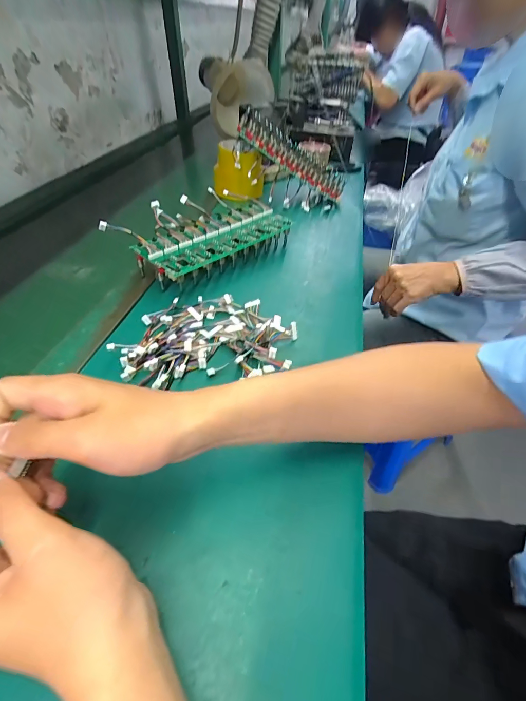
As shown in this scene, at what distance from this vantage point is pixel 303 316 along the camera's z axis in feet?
1.515

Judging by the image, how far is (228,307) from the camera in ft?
1.465

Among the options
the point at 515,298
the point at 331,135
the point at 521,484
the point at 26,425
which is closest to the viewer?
the point at 26,425

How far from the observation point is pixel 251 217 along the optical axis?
564mm

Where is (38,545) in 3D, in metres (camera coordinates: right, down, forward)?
(-0.108, 0.094, 0.163)

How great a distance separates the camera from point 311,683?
0.201m

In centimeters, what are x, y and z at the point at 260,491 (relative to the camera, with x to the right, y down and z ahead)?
(-0.2, 11.9, 28.6)

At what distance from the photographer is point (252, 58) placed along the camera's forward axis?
1.063 metres

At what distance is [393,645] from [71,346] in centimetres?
43.2

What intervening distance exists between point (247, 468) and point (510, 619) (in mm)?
249

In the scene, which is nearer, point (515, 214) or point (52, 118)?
point (515, 214)

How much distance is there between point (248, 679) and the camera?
0.661 feet

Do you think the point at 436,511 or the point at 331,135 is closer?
the point at 436,511

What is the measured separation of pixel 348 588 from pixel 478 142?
2.050 feet

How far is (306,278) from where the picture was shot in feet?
1.748

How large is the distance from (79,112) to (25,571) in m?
1.167

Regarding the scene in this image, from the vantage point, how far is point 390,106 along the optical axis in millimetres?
1576

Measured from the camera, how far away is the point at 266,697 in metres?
0.196

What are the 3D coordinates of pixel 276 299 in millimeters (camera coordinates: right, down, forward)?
(20, -75, 505)

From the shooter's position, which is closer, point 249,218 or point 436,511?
point 249,218

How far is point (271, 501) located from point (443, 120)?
1.986m

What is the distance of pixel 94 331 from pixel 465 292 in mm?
552

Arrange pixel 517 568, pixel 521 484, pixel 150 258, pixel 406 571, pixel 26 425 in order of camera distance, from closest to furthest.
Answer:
pixel 26 425 < pixel 517 568 < pixel 406 571 < pixel 150 258 < pixel 521 484
